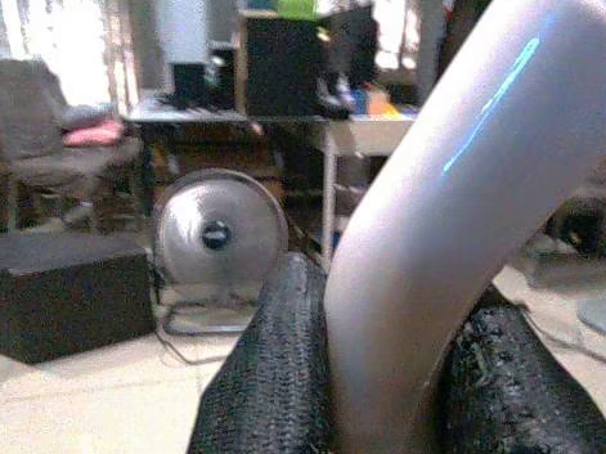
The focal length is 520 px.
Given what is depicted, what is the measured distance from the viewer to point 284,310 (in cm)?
7.2

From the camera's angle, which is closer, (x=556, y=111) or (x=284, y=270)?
(x=556, y=111)

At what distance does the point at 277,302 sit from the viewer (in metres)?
0.076

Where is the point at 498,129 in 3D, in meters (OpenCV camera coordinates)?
(0.024, -0.012, 0.063)

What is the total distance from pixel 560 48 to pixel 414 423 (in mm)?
53

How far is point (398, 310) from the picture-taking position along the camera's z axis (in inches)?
2.64

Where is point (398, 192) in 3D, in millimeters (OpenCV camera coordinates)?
(12, -5, 68)

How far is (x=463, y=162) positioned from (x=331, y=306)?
0.026 m

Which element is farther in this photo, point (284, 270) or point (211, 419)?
point (284, 270)

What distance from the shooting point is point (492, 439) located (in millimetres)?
59

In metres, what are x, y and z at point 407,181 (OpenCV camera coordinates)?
(0.013, -0.006, 0.067)

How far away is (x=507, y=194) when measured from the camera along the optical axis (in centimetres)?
6.6

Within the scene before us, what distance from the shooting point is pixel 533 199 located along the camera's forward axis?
0.070m

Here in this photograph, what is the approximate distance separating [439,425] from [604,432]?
23 millimetres

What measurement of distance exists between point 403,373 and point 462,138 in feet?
0.105

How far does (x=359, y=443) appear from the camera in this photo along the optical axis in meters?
0.074

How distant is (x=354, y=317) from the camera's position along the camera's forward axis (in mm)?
69

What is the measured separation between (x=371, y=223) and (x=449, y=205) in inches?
0.43

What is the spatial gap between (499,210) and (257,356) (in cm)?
3.6

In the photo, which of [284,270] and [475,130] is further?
[284,270]

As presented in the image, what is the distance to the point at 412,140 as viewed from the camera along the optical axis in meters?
0.070
